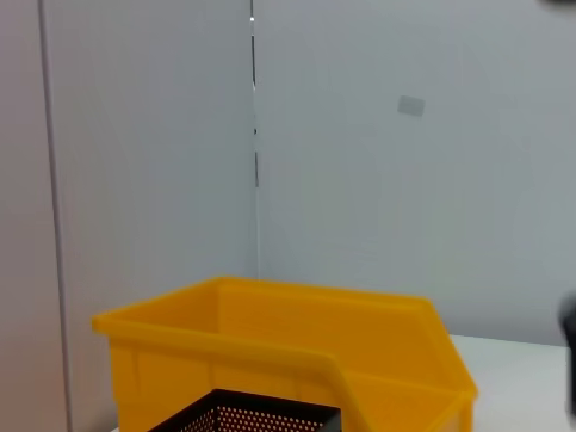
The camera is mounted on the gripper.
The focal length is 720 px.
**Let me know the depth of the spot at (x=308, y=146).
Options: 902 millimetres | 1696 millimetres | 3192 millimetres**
902 millimetres

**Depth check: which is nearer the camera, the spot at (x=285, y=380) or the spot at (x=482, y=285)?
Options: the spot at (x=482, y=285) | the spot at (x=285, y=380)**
the spot at (x=285, y=380)

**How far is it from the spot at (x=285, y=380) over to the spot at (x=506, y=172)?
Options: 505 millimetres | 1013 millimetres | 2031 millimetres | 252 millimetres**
505 millimetres

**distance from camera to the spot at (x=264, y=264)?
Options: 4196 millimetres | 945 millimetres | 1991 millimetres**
945 millimetres

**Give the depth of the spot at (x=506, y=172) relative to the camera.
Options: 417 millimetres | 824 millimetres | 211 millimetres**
824 millimetres

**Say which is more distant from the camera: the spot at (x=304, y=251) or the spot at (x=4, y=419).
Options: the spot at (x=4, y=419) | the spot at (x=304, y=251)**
the spot at (x=304, y=251)

